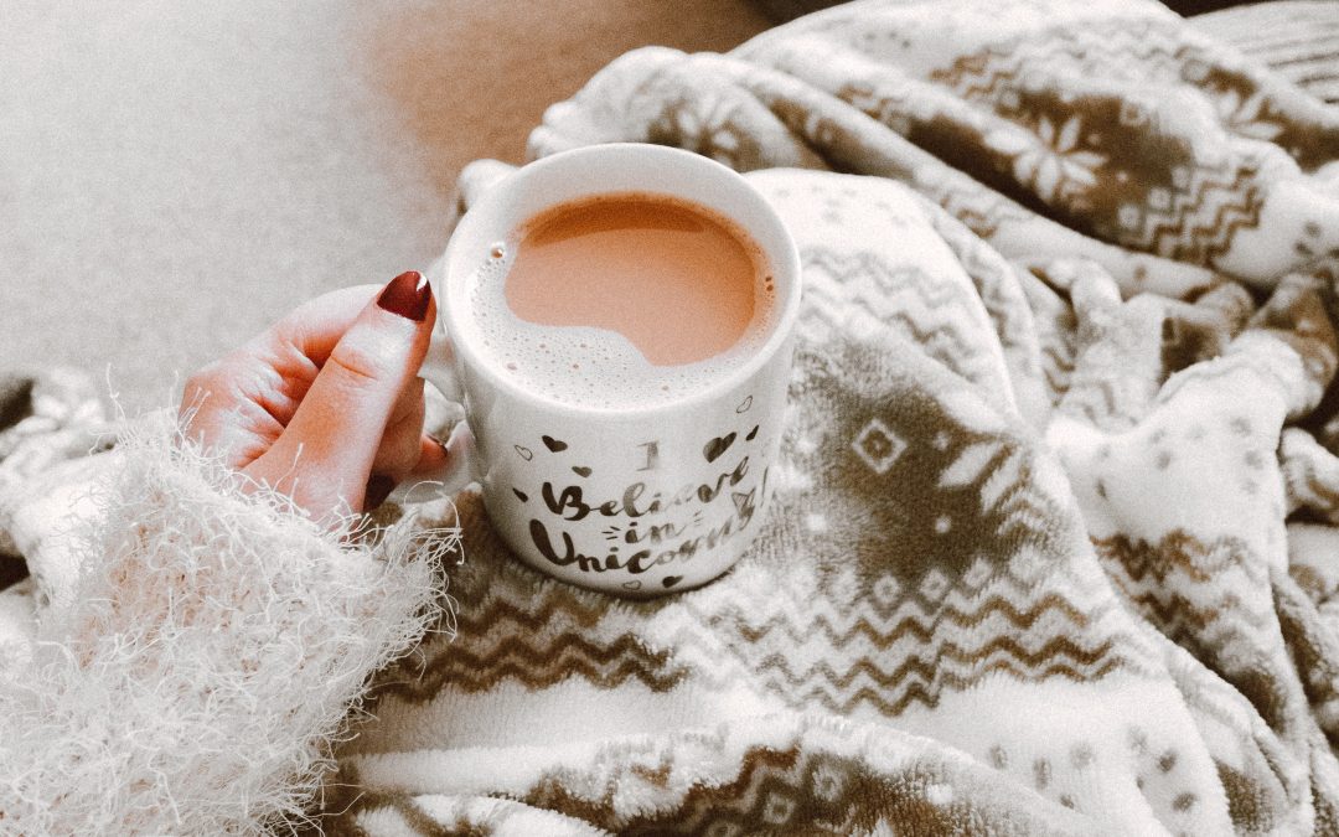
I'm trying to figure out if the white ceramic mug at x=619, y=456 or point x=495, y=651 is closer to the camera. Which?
the white ceramic mug at x=619, y=456
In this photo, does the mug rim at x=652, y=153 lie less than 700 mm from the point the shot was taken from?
yes
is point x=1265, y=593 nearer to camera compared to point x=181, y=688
no
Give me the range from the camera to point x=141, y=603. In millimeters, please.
296 mm
